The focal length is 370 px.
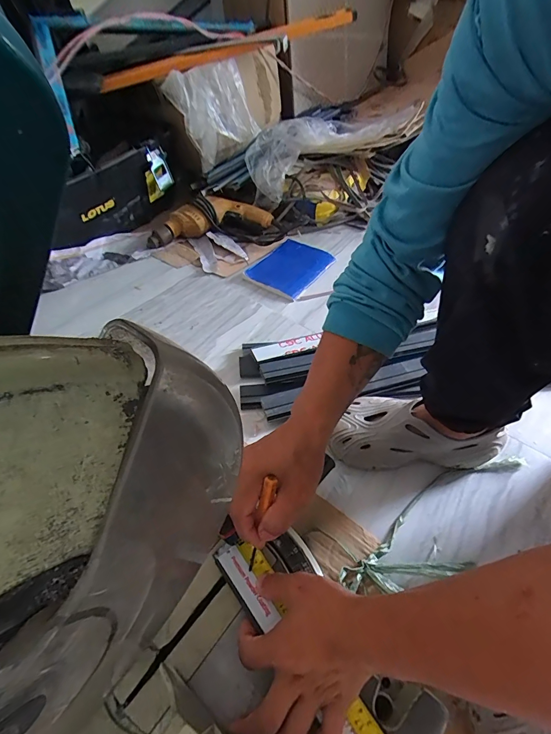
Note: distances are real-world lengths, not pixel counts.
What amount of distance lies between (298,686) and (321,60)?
64.17 inches

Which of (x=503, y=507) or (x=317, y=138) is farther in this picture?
(x=317, y=138)

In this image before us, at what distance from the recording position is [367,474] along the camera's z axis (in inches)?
21.95

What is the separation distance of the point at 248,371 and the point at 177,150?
2.411 feet

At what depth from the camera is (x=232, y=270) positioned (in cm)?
90.3

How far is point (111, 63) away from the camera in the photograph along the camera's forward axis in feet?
3.062

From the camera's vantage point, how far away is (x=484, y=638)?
18.5cm

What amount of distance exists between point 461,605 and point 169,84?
1.171m

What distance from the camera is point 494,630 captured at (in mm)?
182

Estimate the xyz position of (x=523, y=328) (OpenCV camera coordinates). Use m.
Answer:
(0.192, -0.030, 0.285)

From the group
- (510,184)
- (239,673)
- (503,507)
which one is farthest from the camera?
(503,507)

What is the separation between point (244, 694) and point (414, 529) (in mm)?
286

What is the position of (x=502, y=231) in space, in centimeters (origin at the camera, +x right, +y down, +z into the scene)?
(15.1, -9.1, 24.6)

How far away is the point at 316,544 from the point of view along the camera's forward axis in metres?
0.485

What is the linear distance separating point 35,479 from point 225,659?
13.82 inches

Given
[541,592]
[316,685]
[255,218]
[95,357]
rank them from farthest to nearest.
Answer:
[255,218] > [316,685] > [541,592] > [95,357]

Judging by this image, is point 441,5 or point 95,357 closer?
point 95,357

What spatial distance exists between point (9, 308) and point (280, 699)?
350 millimetres

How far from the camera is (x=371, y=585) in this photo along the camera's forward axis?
45.3 cm

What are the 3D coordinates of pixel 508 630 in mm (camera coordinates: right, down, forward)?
(112, 127, 177)

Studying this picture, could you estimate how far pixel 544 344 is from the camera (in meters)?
0.284

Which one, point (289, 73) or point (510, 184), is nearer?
point (510, 184)

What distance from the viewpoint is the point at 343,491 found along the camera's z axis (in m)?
0.539
